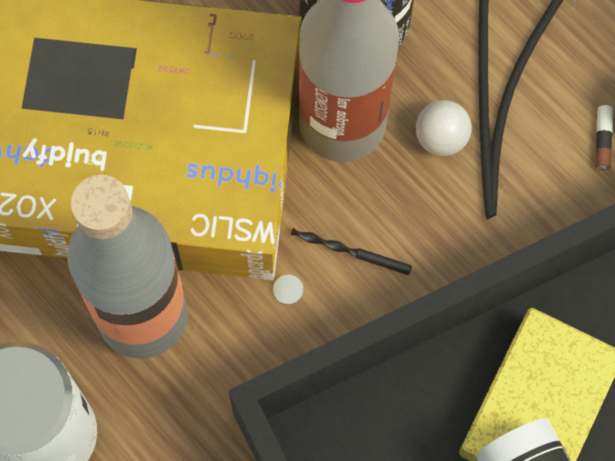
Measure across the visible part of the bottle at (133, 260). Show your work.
True size ≈ 5.8 cm
Opposite edges: (78, 288), (170, 242)
Size in pixels = sqrt((170 - 78)^2 + (288 - 242)^2) = 103 px
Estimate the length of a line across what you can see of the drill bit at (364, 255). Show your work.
True size ≈ 8.3 cm
Opposite edges: (291, 231), (409, 270)
Size in pixels = sqrt((409 - 291)^2 + (270 - 231)^2) = 124 px
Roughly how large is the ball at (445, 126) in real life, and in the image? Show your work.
True size ≈ 3.7 cm
Opposite edges: (420, 143), (466, 112)
Size in pixels = sqrt((466 - 420)^2 + (143 - 112)^2) = 55 px
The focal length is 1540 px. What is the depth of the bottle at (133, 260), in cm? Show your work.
Depth = focal length * true size / size in pixels = 1540 * 5.8 / 103 = 86.7 cm
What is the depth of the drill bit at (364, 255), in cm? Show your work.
Depth = focal length * true size / size in pixels = 1540 * 8.3 / 124 = 103.1 cm
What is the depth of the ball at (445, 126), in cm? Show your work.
Depth = focal length * true size / size in pixels = 1540 * 3.7 / 55 = 103.6 cm
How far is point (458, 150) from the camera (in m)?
1.036
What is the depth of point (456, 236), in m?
1.038
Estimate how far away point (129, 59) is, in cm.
100.9
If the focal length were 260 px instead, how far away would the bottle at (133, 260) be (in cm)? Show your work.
Depth = focal length * true size / size in pixels = 260 * 5.8 / 103 = 14.6 cm
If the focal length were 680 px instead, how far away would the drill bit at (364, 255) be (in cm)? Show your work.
Depth = focal length * true size / size in pixels = 680 * 8.3 / 124 = 45.5 cm
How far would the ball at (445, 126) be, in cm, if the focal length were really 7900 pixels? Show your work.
Depth = focal length * true size / size in pixels = 7900 * 3.7 / 55 = 531.5 cm
